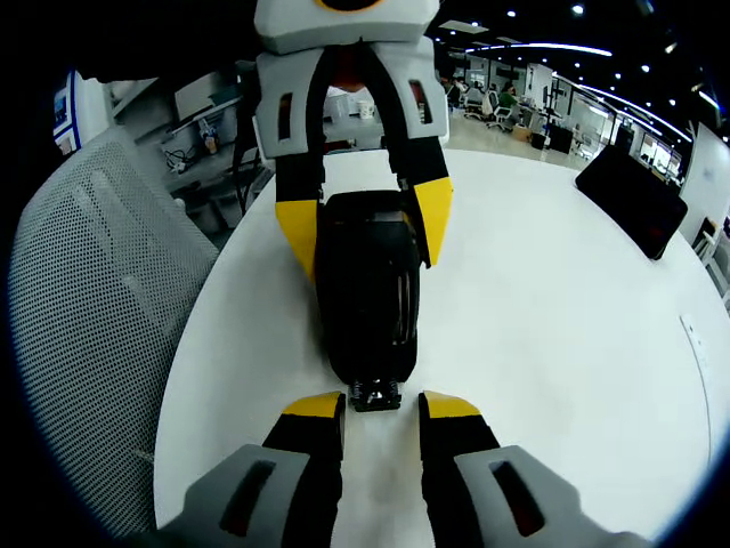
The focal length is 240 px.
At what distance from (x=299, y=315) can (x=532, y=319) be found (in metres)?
0.173

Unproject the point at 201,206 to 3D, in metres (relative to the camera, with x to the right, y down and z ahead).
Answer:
(-1.011, -0.431, 1.102)

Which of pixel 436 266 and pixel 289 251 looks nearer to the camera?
pixel 436 266

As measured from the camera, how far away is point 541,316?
0.501 ft

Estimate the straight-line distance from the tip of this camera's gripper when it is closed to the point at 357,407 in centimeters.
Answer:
1.9

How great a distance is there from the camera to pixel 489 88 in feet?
11.375

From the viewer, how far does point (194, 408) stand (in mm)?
114

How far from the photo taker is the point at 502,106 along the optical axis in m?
3.387

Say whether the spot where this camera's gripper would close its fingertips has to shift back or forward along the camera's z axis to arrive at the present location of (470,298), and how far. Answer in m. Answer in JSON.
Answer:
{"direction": "forward", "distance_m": 0.044}

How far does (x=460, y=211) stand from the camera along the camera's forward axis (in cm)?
25.1

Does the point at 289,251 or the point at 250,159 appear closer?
the point at 289,251

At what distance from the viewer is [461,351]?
0.466 feet

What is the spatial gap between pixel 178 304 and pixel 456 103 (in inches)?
224.15

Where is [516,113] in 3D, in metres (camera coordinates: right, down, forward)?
(2.818, -3.306, 3.341)

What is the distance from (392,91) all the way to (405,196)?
0.184 feet

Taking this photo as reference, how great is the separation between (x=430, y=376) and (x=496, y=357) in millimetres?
46

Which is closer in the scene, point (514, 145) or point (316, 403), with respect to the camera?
point (316, 403)

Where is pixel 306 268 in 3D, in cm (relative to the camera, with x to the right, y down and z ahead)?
(-3.5, -0.6, 12.2)

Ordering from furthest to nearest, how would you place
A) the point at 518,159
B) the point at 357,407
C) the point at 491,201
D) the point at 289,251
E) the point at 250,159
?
the point at 250,159
the point at 518,159
the point at 491,201
the point at 289,251
the point at 357,407

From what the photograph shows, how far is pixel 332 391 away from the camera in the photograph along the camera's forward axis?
0.422ft

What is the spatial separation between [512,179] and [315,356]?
1.238ft

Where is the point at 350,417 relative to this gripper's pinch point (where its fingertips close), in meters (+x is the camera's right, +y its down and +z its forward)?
(-0.017, 0.014, -0.008)

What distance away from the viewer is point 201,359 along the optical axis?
0.140m

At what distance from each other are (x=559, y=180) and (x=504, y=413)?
0.453 meters

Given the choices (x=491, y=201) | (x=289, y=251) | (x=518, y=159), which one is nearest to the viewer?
(x=289, y=251)

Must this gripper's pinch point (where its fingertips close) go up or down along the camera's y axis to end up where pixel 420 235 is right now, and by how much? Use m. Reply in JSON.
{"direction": "up", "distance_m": 0.085}

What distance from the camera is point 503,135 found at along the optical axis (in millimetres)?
3399
